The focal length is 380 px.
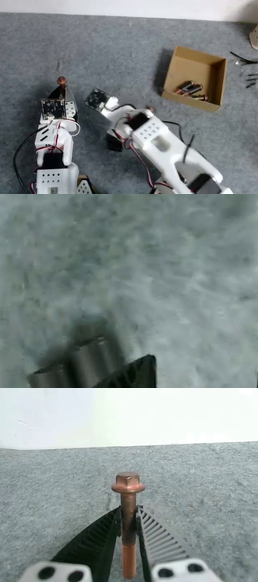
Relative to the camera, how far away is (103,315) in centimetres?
16.5

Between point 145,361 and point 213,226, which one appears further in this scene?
point 213,226

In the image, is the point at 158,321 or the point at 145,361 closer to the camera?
the point at 145,361

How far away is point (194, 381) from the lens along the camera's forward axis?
0.165 m

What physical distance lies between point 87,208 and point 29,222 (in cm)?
2.4

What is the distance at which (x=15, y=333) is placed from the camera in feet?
0.543

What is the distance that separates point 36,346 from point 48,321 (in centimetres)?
1.1

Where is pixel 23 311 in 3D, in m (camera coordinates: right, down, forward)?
(-0.043, 0.009, 0.165)

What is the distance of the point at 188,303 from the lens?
0.541 feet

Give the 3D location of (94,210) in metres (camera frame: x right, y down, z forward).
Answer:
(-0.014, -0.034, 0.165)

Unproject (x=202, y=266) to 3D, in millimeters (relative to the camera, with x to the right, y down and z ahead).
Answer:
(32, -11, 165)

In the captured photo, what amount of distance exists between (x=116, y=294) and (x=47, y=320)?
3.0 cm

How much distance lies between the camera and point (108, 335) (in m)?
0.165

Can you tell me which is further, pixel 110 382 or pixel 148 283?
pixel 148 283

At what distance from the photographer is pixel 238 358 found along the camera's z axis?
164mm

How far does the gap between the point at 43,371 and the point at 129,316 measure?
4.0cm

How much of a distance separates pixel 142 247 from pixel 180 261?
1.7 centimetres

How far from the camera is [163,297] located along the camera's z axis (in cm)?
16.5

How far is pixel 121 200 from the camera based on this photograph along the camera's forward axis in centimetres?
16.5

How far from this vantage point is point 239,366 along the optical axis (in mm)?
164

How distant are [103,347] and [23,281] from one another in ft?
0.141
